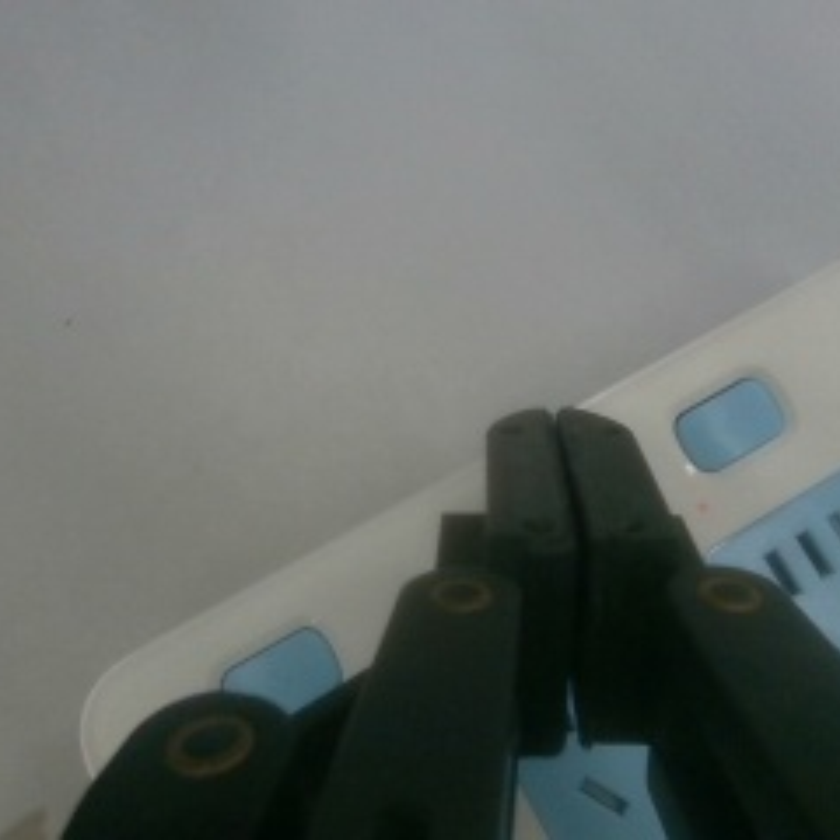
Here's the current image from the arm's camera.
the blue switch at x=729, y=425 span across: 10 mm
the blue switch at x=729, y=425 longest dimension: 18 mm
